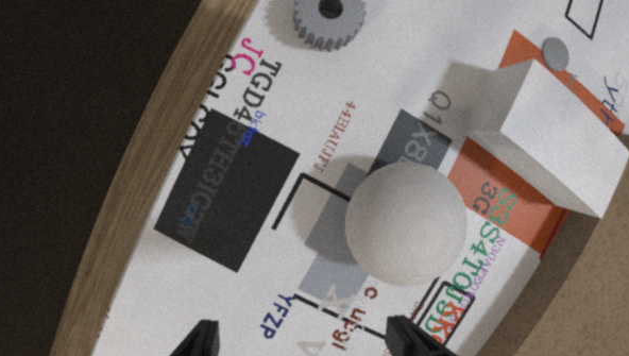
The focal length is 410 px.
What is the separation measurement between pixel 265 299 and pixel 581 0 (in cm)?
26.9

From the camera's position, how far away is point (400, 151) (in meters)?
0.211

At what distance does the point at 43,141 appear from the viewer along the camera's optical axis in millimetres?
624

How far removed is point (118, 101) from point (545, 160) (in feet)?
3.018

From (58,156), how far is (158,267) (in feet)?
2.176

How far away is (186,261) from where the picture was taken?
20.8cm

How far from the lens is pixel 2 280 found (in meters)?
0.650

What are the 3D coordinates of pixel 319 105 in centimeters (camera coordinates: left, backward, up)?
(-0.3, -20.6, 3.6)

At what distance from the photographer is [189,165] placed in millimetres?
204

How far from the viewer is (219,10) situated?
107.4 cm

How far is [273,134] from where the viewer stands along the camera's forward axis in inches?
8.09

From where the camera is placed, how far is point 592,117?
0.572 feet

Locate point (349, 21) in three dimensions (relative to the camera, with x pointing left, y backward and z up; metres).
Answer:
(-0.017, -0.181, 0.072)
